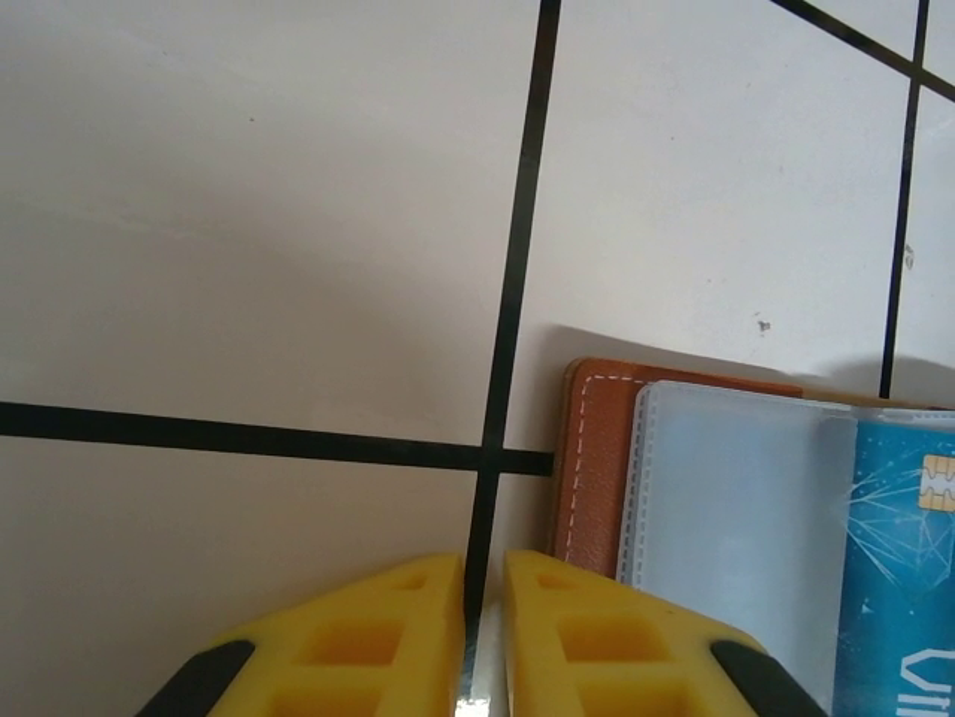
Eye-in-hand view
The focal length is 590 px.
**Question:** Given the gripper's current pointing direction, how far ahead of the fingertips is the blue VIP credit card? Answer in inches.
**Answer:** 0.5

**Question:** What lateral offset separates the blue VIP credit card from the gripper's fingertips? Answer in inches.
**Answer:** right: 3.2

